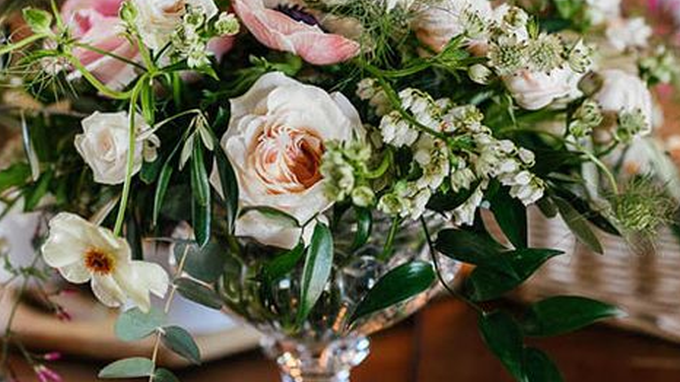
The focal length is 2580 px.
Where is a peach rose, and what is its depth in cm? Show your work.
Pixel: (283, 153)
Edges: (266, 244), (298, 82)
Span in the image = √((298 - 266)² + (244 - 82)²) = 165 px
Physical span ≈ 8.3 cm
Depth = focal length · physical span / span in the image = 2580 · 8.3 / 165 = 129.8 cm
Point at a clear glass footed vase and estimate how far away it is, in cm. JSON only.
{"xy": [320, 347], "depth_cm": 142.8}
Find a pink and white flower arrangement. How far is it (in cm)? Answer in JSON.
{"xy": [318, 94], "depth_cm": 129.8}
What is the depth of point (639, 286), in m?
1.603
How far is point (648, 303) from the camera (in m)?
1.599
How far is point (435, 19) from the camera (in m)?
1.325
